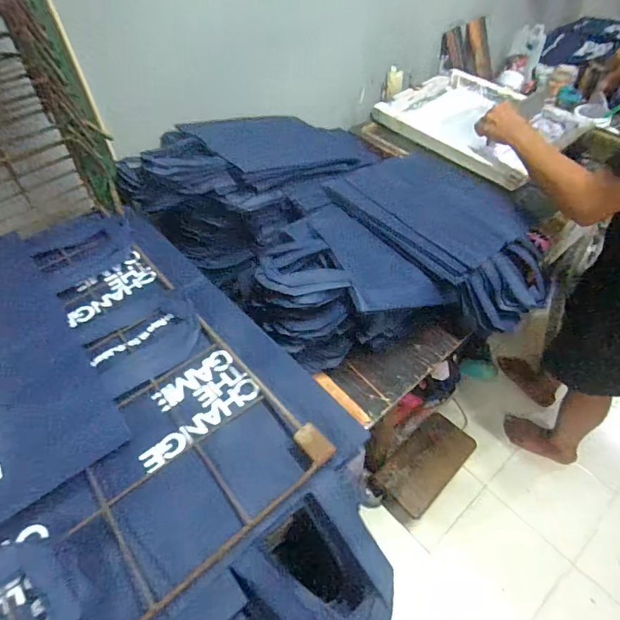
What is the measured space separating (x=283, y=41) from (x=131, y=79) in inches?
17.68

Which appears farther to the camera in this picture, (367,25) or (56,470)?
(367,25)

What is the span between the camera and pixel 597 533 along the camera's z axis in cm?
131.5

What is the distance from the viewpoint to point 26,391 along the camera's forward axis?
19.80 inches

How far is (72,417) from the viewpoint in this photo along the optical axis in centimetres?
48.1

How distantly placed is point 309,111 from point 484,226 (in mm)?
698

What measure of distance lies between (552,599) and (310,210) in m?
1.282

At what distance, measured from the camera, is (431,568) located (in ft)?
4.237

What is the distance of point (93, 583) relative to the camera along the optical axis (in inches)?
14.87

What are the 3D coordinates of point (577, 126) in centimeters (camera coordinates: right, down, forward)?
(67.2, -46.1, 105.8)

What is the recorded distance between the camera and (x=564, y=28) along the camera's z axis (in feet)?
5.261

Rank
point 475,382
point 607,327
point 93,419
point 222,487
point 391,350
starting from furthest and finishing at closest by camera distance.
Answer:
point 475,382, point 607,327, point 391,350, point 93,419, point 222,487

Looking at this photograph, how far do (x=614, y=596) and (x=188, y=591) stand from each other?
1.455m

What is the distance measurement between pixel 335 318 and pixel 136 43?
0.890 m

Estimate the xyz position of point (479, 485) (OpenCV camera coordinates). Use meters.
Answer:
(0.591, 0.610, 1.452)

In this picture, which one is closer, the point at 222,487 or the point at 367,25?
the point at 222,487

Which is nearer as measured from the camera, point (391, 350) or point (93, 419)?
point (93, 419)

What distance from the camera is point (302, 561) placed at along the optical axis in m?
0.417

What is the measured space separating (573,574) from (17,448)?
1456 mm

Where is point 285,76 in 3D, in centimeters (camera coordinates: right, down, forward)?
(-7.2, -69.0, 125.5)

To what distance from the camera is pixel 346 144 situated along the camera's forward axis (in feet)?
3.610

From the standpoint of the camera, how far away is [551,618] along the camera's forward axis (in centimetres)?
116.3

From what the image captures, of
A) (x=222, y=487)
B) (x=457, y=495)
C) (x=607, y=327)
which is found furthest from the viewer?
(x=457, y=495)
